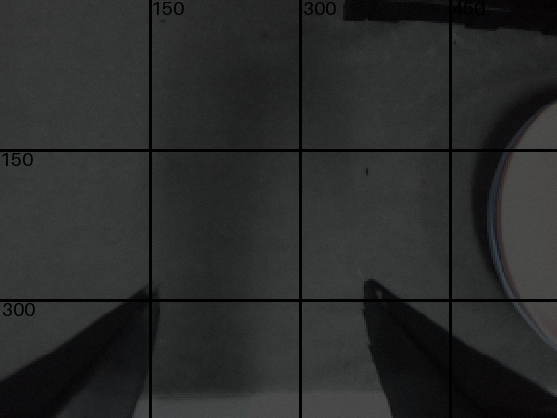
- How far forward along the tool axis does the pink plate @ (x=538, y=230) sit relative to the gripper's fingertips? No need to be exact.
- about 18 centimeters
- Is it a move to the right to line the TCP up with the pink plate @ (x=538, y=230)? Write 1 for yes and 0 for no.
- 1
